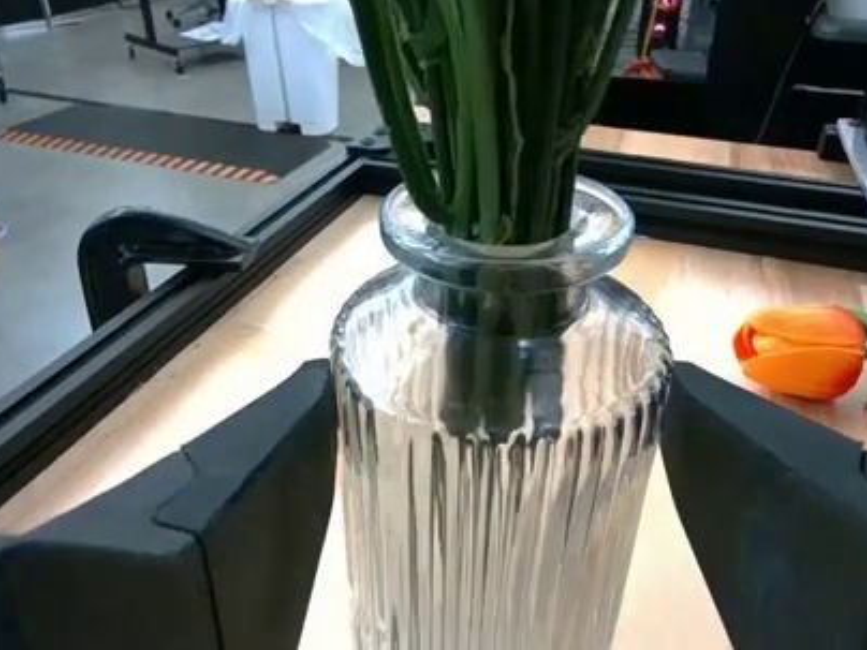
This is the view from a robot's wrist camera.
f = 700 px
**I need to center on the orange tulip located at column 797, row 342. Shift left or right?**
right

**left/right + up/down from the gripper axis to the small vase located at column 501, row 350**
0.1 inches left; 0.5 inches up

**How far must the jaws travel forward to reach the level of the orange tulip located at column 797, row 342?**
around 5.1 inches

